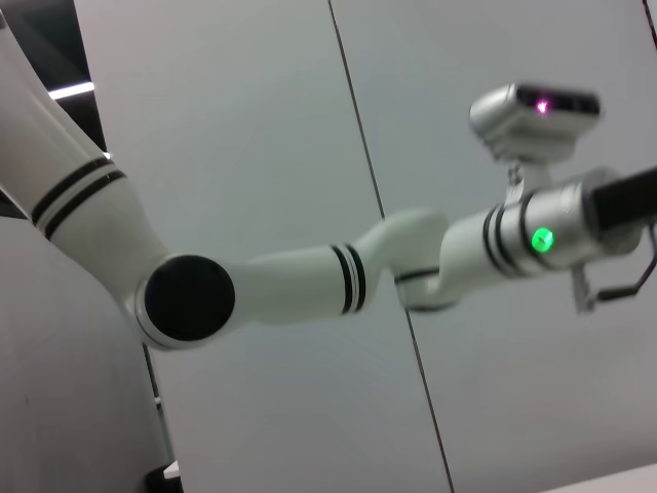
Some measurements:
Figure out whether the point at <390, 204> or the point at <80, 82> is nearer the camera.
the point at <390, 204>
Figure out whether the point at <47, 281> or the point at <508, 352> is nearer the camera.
the point at <508, 352>
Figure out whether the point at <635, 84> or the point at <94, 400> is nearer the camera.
the point at <635, 84>
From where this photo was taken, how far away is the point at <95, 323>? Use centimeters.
about 251 cm
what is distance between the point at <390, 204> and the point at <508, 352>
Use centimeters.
about 25 cm
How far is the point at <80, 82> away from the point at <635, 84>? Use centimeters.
about 295 cm
